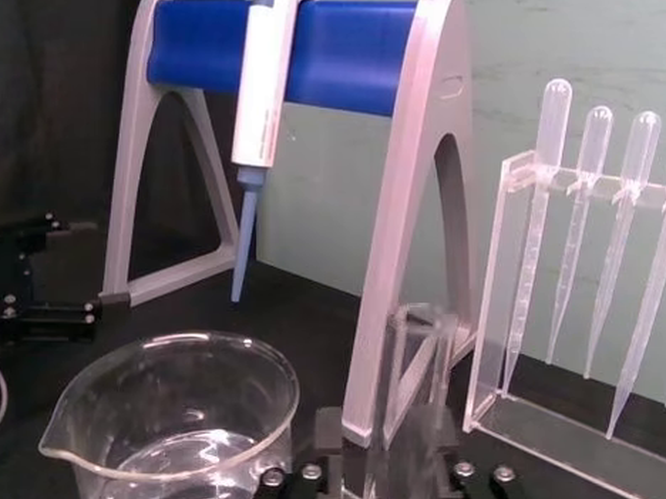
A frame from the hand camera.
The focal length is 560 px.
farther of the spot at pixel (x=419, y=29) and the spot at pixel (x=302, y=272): the spot at pixel (x=302, y=272)
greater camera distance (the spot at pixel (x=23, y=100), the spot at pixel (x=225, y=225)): the spot at pixel (x=23, y=100)
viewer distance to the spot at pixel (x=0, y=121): 71.9 centimeters
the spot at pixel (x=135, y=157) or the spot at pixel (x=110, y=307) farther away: the spot at pixel (x=135, y=157)
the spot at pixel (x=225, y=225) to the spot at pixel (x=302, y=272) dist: 44.0 centimeters
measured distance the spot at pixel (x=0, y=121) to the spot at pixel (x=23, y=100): 4.0 centimeters
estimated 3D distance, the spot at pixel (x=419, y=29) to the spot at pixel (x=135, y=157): 29.0 centimeters
